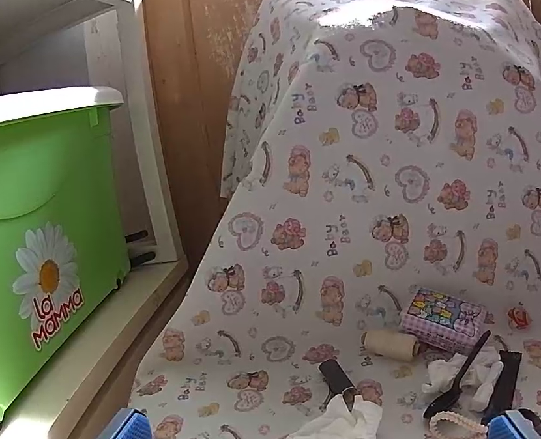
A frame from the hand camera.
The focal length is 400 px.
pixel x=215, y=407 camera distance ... 31.5 cm
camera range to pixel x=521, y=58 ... 34.9 cm
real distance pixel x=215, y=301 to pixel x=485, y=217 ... 29.5 cm
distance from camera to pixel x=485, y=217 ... 37.2 cm
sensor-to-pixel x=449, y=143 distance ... 36.4 cm
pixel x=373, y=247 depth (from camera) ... 38.9 cm
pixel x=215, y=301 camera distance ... 40.8 cm
